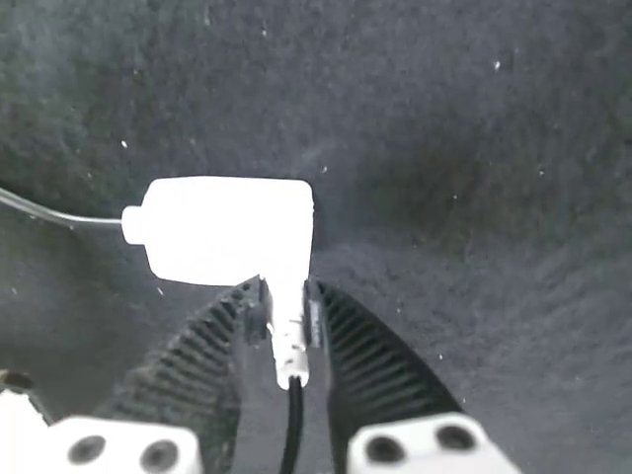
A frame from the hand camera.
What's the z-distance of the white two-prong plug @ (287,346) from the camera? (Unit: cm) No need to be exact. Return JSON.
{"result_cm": 13}

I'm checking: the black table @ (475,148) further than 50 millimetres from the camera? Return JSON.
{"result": true}

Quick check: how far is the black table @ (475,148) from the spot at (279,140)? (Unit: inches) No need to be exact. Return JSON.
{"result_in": 2}

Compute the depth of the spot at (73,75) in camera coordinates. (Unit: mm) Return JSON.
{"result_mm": 120}

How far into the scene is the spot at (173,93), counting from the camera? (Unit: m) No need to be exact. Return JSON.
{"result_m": 0.12}

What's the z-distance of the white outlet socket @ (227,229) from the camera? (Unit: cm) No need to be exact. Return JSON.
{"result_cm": 13}

